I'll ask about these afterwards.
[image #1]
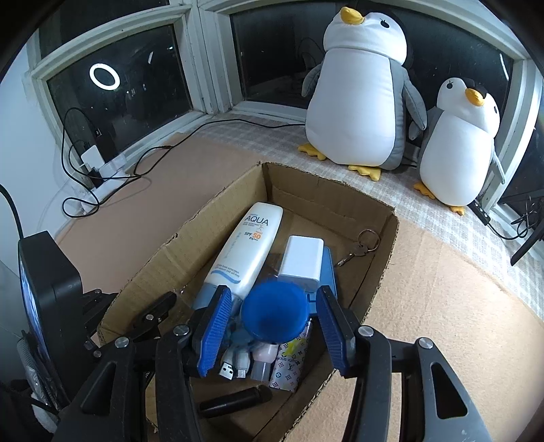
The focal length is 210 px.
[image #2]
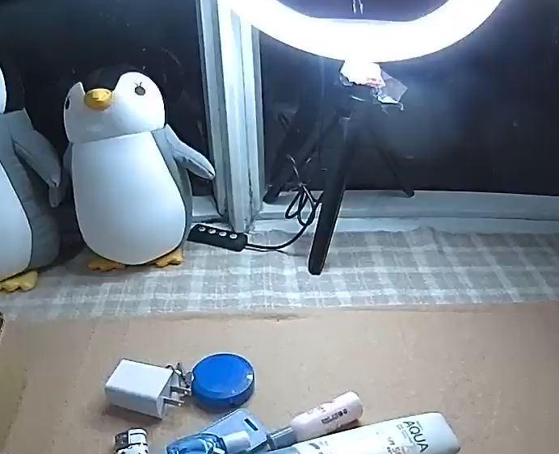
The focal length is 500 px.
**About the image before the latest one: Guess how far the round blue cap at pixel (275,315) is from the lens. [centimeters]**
Estimated at 10.6cm.

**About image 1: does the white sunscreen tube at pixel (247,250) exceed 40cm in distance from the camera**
no

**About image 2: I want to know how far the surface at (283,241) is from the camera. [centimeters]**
57.2cm, roughly.

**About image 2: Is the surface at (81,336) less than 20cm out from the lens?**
no

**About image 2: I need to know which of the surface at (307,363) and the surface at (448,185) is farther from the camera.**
The more distant is the surface at (448,185).

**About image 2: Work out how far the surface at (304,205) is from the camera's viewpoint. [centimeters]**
55.7cm.

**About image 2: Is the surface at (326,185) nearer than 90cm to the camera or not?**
yes

